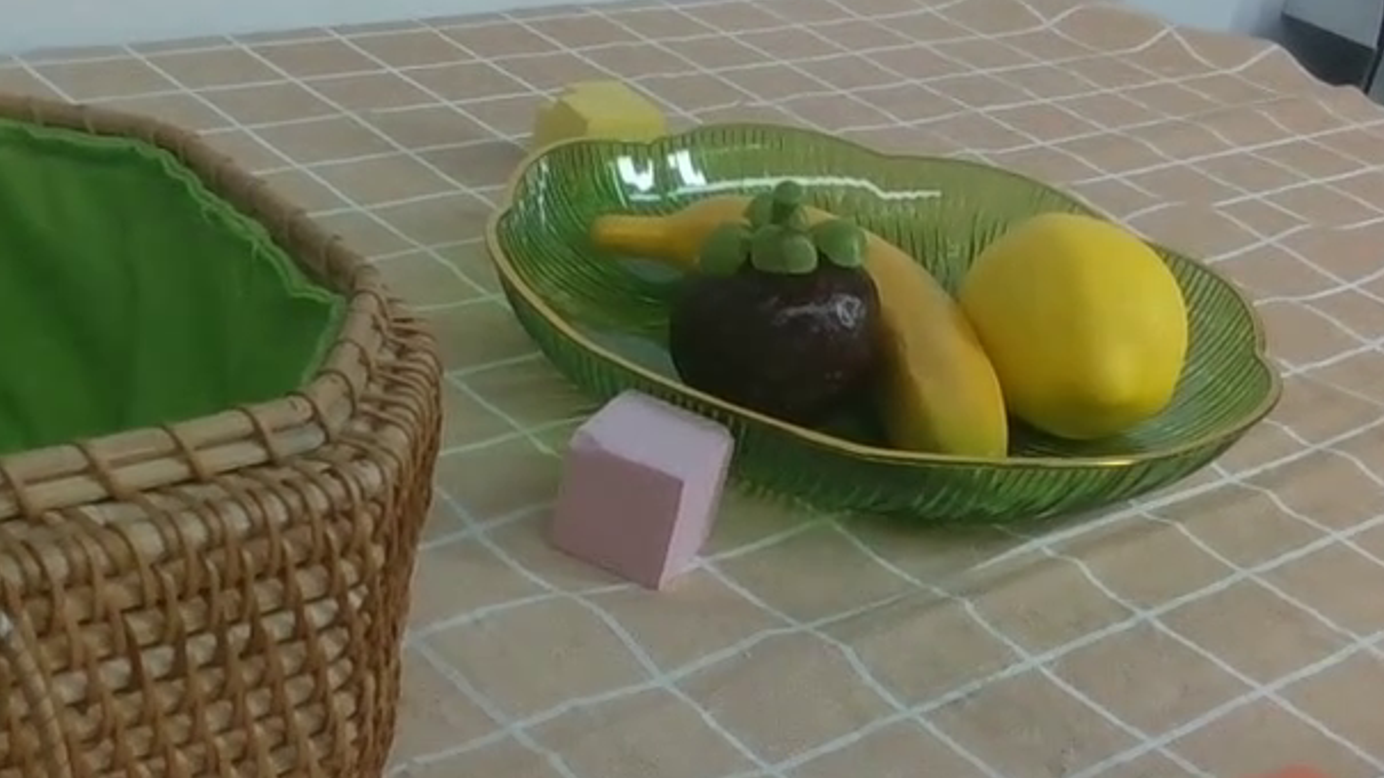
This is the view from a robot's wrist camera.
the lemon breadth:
6.2 cm
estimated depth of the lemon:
62.6 cm
